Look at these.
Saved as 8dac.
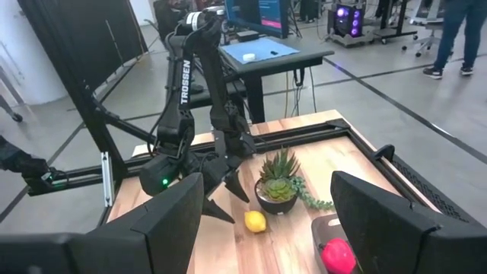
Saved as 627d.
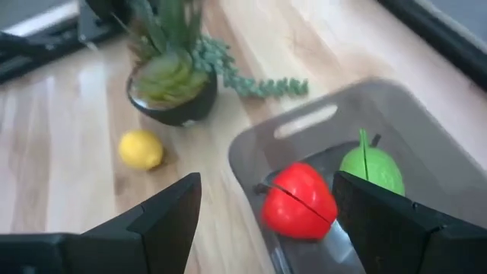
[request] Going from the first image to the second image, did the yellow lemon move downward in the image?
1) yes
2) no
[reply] 2
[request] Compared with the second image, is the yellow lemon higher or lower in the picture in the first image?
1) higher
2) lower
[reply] 2
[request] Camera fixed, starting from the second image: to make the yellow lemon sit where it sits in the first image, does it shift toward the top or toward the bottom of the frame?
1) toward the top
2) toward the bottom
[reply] 2
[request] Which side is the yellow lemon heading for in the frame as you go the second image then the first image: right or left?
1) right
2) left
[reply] 1
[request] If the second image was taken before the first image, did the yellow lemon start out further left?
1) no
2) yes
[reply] 2
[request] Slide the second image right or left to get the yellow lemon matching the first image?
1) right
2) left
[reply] 1
